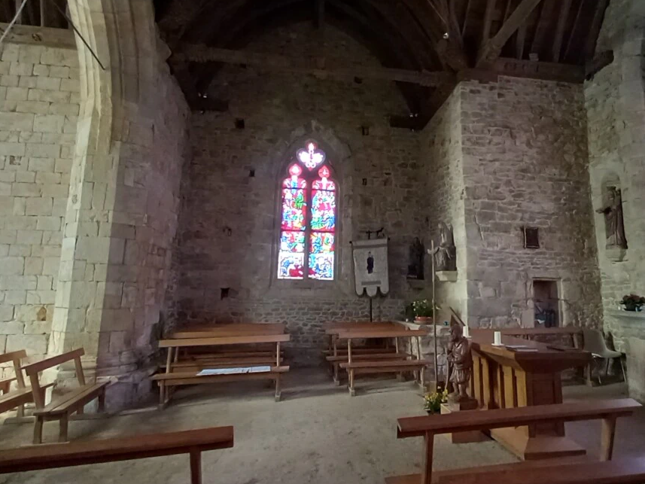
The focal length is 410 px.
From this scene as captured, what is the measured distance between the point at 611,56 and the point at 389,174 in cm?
398

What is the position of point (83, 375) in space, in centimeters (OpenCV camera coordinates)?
(-234, 132, 452)

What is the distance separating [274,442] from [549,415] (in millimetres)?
2318

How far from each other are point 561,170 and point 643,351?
8.94 ft

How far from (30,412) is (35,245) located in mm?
2041

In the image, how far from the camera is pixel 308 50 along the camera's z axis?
807cm

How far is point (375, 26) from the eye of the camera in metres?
7.21

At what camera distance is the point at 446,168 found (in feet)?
21.2

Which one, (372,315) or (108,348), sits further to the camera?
(372,315)

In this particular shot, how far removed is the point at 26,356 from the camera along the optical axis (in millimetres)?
5258

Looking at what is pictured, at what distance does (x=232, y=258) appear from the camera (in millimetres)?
7378

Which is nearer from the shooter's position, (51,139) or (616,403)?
(616,403)

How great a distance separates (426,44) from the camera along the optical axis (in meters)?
6.48

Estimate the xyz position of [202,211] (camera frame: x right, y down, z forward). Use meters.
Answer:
(-1.99, -0.54, 7.43)

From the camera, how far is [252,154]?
770cm

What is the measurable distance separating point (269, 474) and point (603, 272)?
208 inches

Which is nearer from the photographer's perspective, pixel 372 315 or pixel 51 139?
pixel 51 139

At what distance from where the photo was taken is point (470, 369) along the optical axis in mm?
3614

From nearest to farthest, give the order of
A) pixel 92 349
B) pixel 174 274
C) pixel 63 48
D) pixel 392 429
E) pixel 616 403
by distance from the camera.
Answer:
pixel 616 403 < pixel 392 429 < pixel 92 349 < pixel 63 48 < pixel 174 274

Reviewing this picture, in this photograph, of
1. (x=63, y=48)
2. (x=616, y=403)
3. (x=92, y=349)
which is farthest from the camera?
(x=63, y=48)

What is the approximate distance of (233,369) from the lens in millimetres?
5370

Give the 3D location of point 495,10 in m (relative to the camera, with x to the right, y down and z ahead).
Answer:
(2.56, -3.41, 5.71)

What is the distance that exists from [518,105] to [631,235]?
95.9 inches
